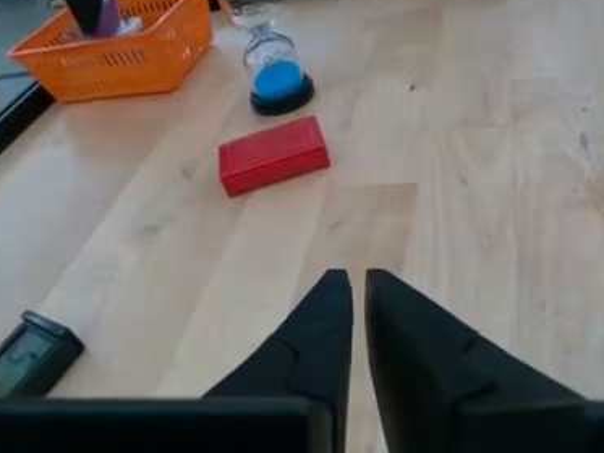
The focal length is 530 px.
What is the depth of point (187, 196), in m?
0.313
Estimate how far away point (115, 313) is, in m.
0.256
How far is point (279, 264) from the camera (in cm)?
25.1
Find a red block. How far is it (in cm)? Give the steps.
Position in the image: (284, 151)
Opposite edges: (220, 171), (322, 140)
Size in pixels = √((322 − 220)² + (171 − 140)²) = 107 px
Actual size ≈ 6.0 cm
Depth = focal length × actual size ÷ size in pixels = 530 × 6.0 ÷ 107 = 29.7 cm
